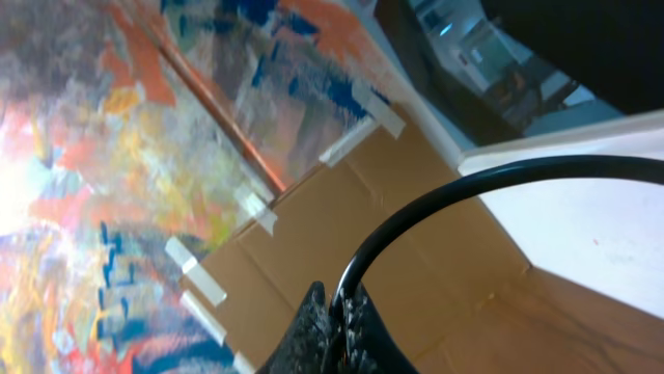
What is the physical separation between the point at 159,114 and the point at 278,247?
0.504m

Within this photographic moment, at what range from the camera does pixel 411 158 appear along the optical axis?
37.28 inches

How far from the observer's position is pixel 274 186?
0.954 meters

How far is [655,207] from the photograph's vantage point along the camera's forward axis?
43.8 centimetres

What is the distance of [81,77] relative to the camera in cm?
92.9

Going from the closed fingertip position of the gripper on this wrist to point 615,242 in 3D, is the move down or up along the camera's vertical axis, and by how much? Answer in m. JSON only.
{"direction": "down", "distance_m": 0.061}

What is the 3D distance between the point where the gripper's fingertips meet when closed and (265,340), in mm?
976

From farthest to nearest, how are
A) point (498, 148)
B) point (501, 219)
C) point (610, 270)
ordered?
point (501, 219) → point (498, 148) → point (610, 270)

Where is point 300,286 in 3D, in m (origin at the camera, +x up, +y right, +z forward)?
(-0.286, -0.081, 0.956)

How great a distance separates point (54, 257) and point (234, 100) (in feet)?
2.246

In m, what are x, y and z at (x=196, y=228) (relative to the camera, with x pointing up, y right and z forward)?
(-0.122, -0.377, 0.957)

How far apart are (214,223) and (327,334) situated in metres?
0.954

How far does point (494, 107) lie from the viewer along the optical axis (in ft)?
2.228

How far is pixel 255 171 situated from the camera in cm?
95.3

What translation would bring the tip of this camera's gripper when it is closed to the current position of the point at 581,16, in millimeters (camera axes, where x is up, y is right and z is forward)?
(237, 303, 304)

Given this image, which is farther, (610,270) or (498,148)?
(498,148)

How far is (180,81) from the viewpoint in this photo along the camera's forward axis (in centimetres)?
93.8

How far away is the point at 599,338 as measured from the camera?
2.057 feet

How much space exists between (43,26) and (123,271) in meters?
0.708

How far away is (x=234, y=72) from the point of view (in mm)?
937

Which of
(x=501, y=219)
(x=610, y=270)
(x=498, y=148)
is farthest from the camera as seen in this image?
(x=501, y=219)

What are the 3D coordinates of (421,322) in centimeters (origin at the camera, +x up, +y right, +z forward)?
(-38.8, 26.3, 94.9)

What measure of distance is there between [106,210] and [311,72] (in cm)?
70.3

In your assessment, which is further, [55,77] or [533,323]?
[55,77]

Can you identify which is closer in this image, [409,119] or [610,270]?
[610,270]

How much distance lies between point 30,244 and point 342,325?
123.3 centimetres

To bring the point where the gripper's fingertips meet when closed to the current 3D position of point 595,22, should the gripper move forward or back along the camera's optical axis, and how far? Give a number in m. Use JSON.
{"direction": "forward", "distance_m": 0.294}
